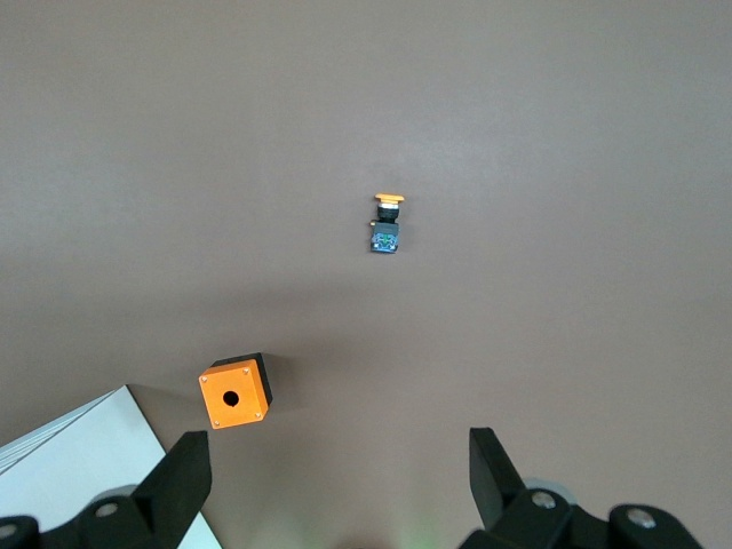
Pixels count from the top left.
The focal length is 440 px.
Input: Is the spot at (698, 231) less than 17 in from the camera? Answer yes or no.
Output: no
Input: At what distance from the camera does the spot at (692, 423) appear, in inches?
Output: about 25.7 in
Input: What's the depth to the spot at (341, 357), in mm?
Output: about 645 mm
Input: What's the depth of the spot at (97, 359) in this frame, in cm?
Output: about 65.1 cm
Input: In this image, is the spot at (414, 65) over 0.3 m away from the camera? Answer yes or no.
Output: yes
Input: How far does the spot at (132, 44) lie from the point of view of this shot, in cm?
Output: about 58.6 cm
